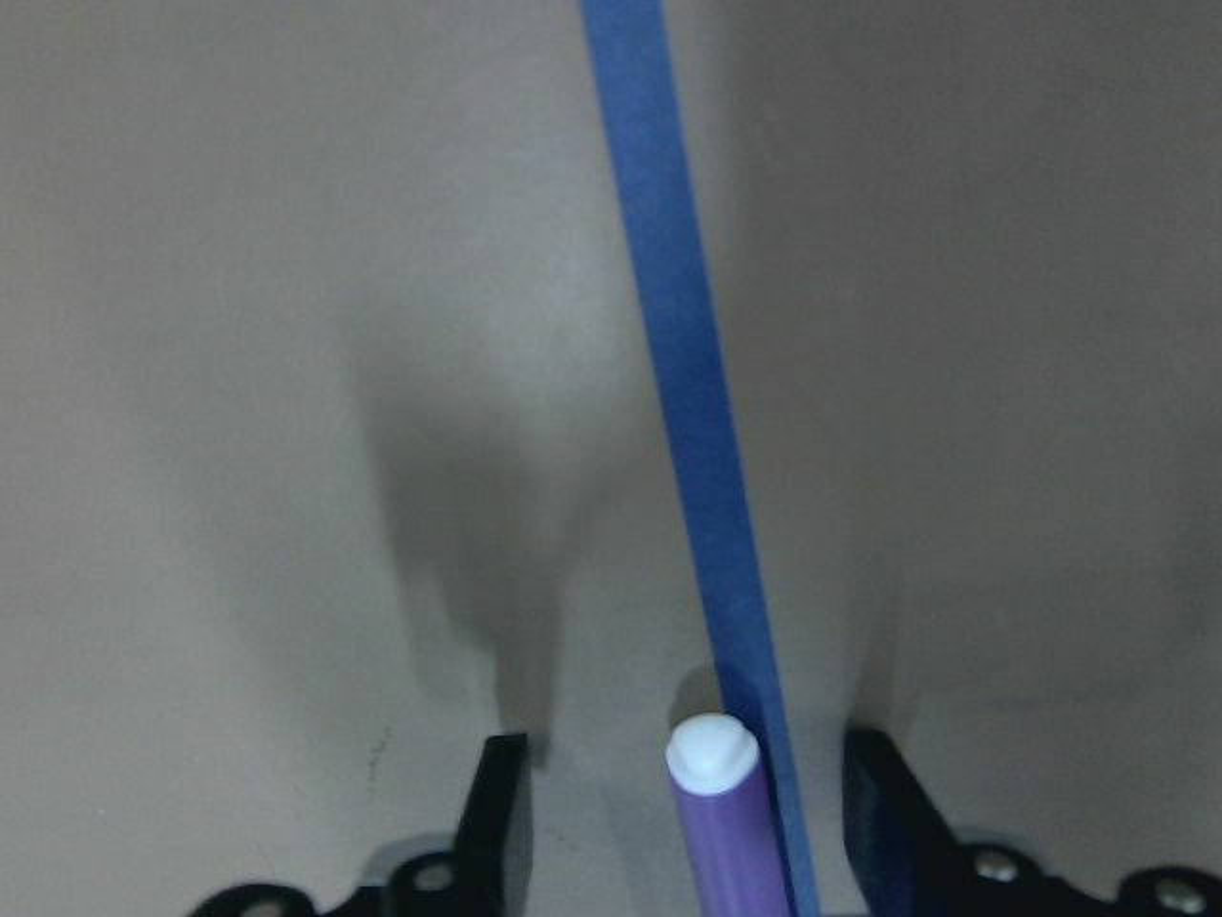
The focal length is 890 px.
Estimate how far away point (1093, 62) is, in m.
0.108
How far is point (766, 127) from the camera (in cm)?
11.5
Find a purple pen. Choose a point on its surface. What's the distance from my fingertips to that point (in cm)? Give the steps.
Where the fingertips would meet: at (684, 779), depth ≈ 16.0 cm
Purple pen: at (718, 782), depth ≈ 14.1 cm
Ahead = object depth - fingertip depth = 14.1 - 16.0 = -1.9 cm
Right of the fingertips ≈ 0.4 cm
Down from the fingertips ≈ -0.7 cm
Straight-line distance = √(ahead² + right² + down²) = √((-1.9)² + 0.4² + (-0.7)²) = 2.1 cm
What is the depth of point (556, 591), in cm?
14.6
